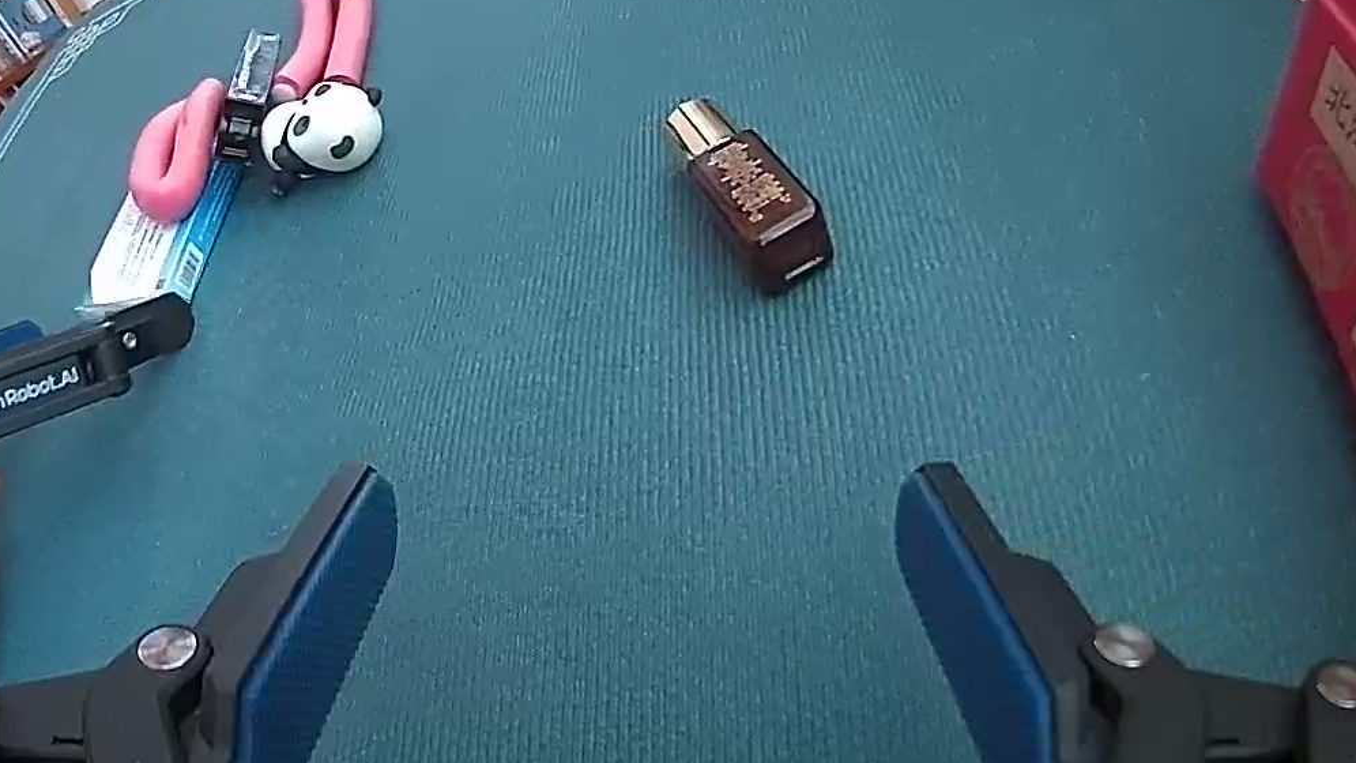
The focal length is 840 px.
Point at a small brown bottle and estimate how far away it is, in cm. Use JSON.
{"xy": [750, 194], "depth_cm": 18.7}
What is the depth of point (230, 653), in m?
0.072
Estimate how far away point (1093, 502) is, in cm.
13.5
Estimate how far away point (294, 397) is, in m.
0.224
